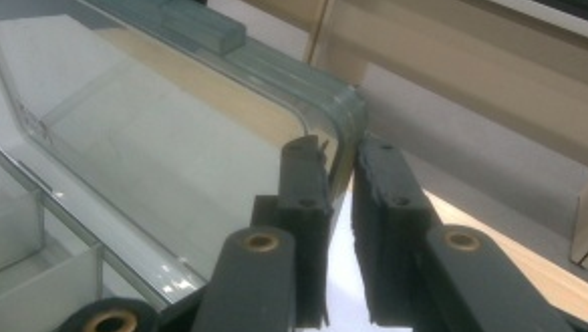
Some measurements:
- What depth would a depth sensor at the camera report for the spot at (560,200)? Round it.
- 1.89 m
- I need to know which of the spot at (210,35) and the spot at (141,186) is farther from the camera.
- the spot at (141,186)
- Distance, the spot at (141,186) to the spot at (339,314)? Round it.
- 0.13 m
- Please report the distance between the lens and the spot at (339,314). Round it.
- 0.26 m
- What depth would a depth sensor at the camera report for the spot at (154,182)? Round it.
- 0.20 m
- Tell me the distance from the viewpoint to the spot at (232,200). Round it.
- 0.18 m
